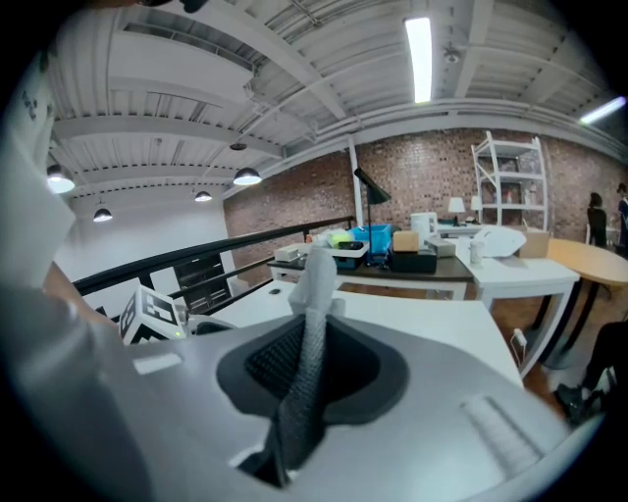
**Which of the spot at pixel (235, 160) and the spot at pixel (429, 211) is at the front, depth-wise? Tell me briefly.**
The spot at pixel (429, 211), it seems.

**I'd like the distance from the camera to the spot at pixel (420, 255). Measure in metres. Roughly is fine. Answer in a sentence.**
It's about 0.5 m away.

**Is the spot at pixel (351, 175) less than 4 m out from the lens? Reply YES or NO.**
YES

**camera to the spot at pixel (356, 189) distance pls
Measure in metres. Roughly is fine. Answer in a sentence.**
It's 2.5 m away.

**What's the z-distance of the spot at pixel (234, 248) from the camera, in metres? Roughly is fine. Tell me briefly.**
About 0.9 m from the camera.

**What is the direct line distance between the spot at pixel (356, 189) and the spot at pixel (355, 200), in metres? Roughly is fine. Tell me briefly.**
Estimated: 0.2 m.

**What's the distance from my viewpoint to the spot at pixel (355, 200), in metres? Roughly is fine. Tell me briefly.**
Close to 2.6 m.

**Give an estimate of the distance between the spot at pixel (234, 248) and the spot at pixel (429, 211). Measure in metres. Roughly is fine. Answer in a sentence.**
I'd say 2.7 m.

